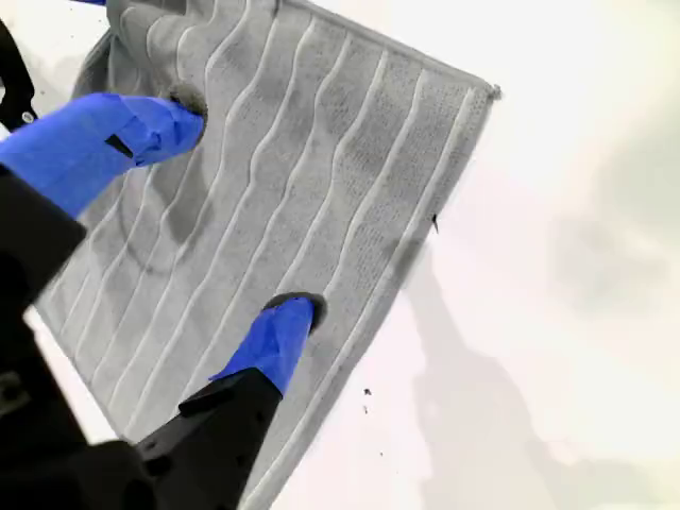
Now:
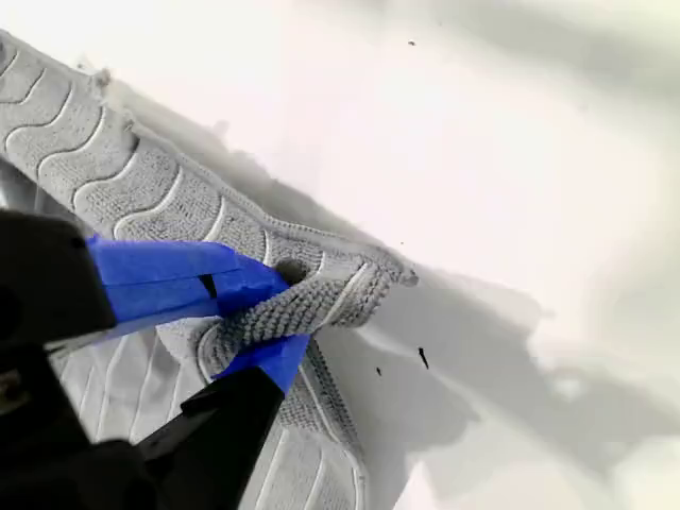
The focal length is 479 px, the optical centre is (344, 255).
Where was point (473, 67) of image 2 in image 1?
out of view
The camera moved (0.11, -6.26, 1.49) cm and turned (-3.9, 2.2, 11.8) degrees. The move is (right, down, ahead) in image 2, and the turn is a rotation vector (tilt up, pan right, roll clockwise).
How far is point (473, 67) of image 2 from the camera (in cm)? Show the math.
In image 1: out of view, so can't triangulate
Estimated depth ~ 15.1 cm
